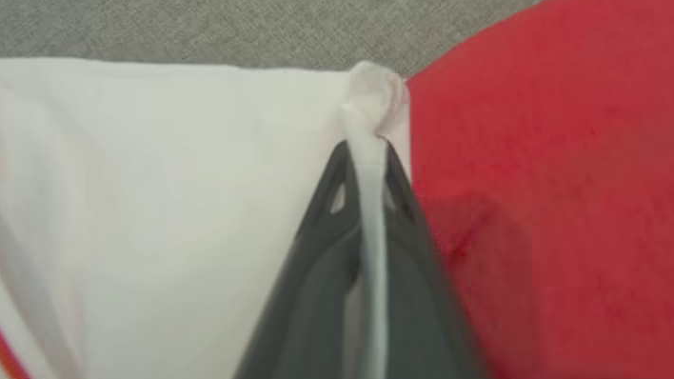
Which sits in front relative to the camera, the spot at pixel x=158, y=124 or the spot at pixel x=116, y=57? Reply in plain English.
Closer: the spot at pixel x=158, y=124
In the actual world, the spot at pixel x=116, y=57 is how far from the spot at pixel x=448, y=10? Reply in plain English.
Somewhere around 4.7 inches.
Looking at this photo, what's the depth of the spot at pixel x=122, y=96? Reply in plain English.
About 5.4 inches from the camera.
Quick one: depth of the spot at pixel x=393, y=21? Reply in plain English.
Roughly 6.0 inches from the viewpoint.
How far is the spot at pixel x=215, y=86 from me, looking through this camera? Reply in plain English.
It's 5.4 inches away.
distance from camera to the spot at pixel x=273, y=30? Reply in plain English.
6.2 inches or so.
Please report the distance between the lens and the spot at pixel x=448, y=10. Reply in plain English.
I'd estimate 5.9 inches.
